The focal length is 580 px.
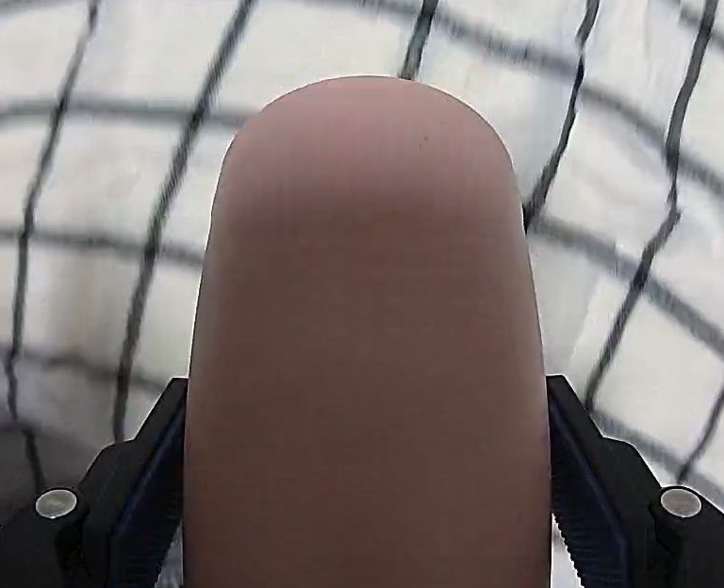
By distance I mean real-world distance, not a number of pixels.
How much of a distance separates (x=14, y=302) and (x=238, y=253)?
16.7 cm

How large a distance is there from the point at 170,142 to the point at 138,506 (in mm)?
147

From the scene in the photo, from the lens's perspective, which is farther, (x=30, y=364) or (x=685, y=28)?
(x=30, y=364)

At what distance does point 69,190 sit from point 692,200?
232mm

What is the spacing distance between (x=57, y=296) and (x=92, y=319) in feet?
0.061

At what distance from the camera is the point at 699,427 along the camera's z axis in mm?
199

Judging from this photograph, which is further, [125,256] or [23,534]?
[125,256]

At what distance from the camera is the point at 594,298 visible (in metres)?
0.191

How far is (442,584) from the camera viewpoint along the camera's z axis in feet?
0.237

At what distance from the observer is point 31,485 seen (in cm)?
23.8

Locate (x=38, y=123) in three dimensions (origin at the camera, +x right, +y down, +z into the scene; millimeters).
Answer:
(-129, -65, 196)

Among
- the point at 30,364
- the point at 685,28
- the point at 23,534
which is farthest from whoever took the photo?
the point at 30,364

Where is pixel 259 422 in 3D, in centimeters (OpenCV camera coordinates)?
(-1.5, 1.9, 8.3)

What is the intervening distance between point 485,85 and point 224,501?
6.01 inches

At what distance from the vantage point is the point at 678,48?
0.170m

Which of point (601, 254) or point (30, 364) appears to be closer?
point (601, 254)

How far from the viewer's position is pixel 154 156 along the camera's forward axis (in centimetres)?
19.5

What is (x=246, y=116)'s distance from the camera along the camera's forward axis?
7.42 inches

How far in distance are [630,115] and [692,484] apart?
0.152 meters

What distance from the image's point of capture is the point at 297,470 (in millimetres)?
79

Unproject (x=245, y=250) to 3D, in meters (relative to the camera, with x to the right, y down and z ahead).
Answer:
(-0.021, -0.008, 0.100)

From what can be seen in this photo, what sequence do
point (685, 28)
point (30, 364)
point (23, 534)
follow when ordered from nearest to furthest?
point (23, 534)
point (685, 28)
point (30, 364)

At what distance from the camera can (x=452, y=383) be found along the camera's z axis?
0.279 ft
